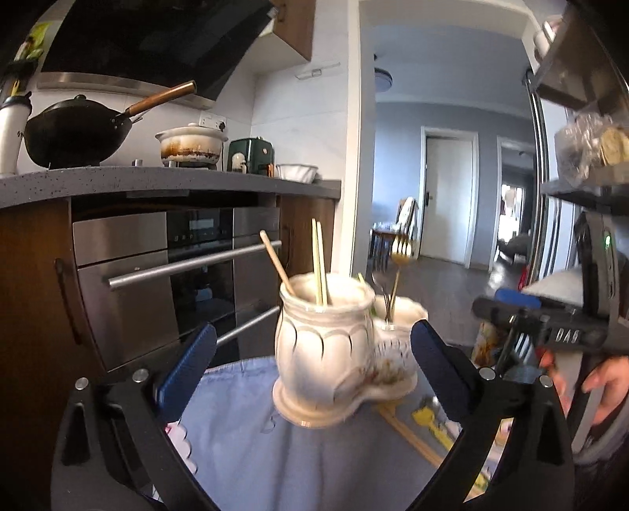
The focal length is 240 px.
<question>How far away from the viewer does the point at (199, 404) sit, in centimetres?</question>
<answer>Approximately 21.2 centimetres</answer>
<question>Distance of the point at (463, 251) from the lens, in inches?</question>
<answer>Approximately 128.0 inches</answer>
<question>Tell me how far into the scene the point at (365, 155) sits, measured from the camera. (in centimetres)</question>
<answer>Approximately 108.6 centimetres</answer>
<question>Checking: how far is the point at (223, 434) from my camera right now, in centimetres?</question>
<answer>Approximately 18.2 centimetres</answer>
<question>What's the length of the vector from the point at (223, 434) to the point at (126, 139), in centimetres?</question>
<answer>Approximately 104.7 centimetres</answer>
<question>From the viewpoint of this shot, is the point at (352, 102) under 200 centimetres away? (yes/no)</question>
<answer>Yes</answer>
